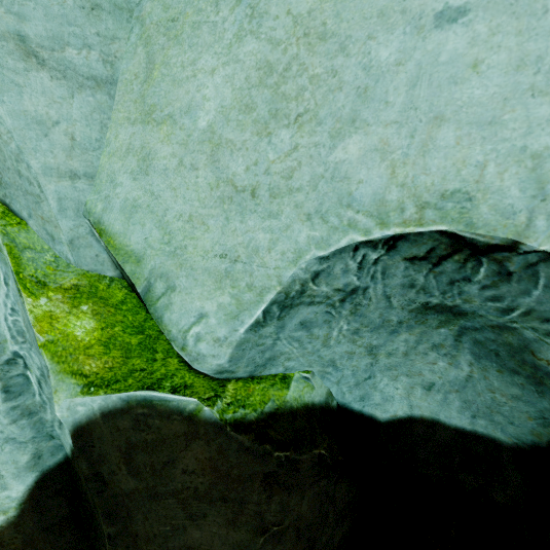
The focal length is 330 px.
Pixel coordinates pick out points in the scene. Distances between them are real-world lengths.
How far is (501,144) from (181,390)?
1222 mm

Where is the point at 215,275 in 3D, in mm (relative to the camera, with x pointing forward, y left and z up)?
(1156, 209, -3)

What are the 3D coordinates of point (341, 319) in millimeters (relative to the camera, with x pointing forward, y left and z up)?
(1251, -255, -172)

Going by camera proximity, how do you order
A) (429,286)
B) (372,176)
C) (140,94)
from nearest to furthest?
1. (372,176)
2. (429,286)
3. (140,94)

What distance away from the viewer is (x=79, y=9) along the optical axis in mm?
1247

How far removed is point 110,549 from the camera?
1219 mm

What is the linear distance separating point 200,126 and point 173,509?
1.41 m

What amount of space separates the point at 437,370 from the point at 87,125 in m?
1.71

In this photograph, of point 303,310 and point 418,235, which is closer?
point 418,235

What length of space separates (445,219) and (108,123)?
1300 mm

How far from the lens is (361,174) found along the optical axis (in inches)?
38.8

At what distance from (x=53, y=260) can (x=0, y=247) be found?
0.18m

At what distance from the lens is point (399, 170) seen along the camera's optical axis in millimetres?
945

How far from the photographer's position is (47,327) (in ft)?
4.01

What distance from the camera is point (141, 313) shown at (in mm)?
1452

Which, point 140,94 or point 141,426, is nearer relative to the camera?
point 141,426

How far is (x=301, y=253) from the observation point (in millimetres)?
1063

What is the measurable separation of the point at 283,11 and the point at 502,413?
1.60m

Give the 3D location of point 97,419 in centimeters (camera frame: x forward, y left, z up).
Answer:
(114, 63, -52)

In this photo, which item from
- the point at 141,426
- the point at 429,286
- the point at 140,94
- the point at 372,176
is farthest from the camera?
the point at 140,94

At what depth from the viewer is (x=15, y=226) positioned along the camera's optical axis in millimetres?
1405

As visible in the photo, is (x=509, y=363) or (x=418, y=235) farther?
(x=509, y=363)

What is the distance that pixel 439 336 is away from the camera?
1.22m
